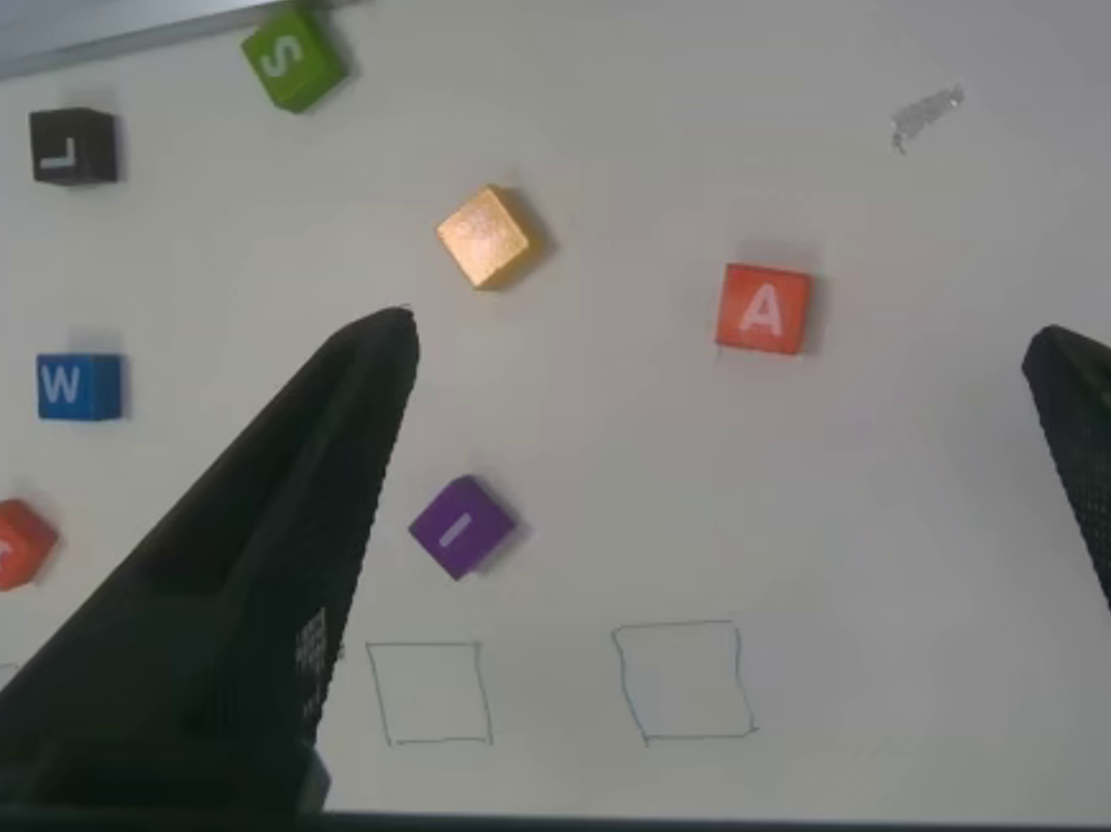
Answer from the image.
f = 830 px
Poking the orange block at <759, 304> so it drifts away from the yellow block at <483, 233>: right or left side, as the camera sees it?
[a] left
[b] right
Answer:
[a]
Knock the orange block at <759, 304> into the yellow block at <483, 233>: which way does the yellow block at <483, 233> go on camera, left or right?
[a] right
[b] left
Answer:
[b]
